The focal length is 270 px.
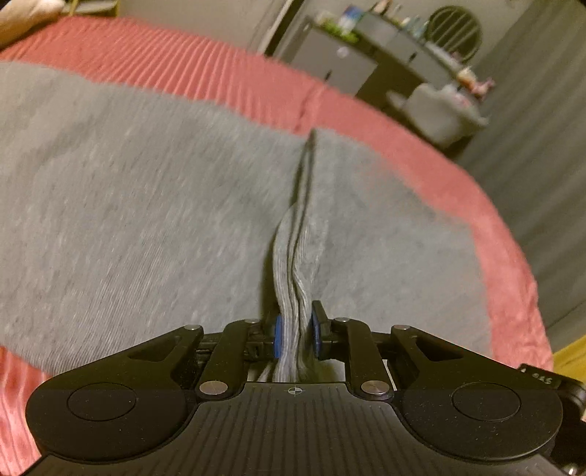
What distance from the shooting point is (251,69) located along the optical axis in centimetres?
34.8

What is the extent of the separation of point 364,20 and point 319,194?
1528 millimetres

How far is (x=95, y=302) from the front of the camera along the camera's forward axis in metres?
0.11

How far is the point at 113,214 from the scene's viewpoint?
5.34 inches

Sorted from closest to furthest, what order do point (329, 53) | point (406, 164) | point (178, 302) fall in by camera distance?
point (178, 302) → point (406, 164) → point (329, 53)

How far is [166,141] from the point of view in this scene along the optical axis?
171mm

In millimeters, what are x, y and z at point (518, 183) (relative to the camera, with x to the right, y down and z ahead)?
(1148, -317, 1043)

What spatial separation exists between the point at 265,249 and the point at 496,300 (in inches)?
15.25

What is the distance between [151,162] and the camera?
16.0 centimetres

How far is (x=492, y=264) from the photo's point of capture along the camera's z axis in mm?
405

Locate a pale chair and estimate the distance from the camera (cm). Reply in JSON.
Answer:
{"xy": [443, 106], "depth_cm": 109.2}

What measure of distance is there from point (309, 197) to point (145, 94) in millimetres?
160

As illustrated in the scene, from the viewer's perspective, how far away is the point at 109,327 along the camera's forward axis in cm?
11.1

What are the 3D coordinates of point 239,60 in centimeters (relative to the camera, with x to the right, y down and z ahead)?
(-8.5, -28.3, 34.8)

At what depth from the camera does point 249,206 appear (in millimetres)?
184

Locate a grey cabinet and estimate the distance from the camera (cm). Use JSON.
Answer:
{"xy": [330, 70], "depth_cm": 114.9}

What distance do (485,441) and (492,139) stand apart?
1.74 meters

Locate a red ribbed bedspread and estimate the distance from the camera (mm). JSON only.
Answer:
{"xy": [205, 70], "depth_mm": 286}

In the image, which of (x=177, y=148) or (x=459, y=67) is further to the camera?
(x=459, y=67)

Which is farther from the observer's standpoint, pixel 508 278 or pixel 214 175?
pixel 508 278
